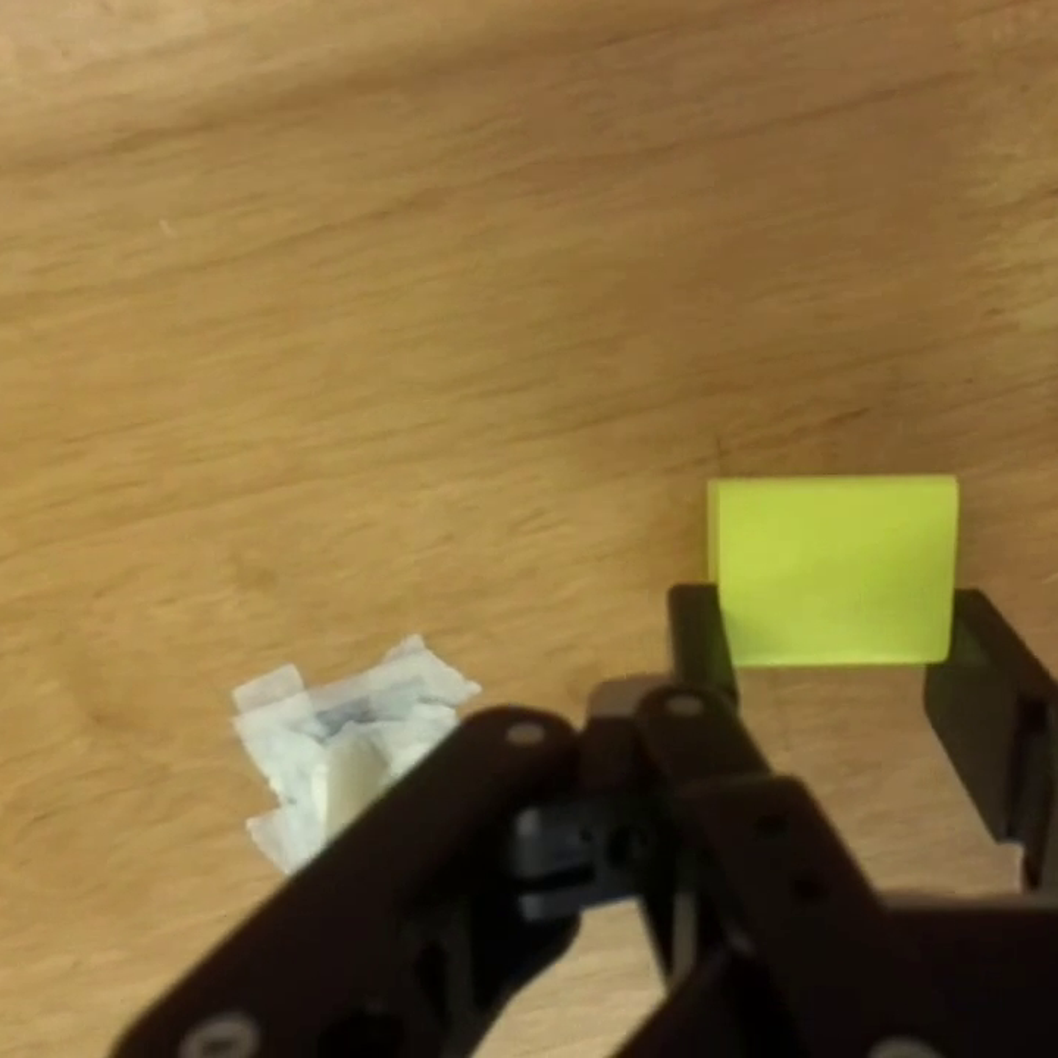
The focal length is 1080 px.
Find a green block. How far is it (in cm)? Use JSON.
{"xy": [832, 545], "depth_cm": 15.9}
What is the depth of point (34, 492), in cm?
18.1
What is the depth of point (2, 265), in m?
0.17
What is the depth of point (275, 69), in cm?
16.5
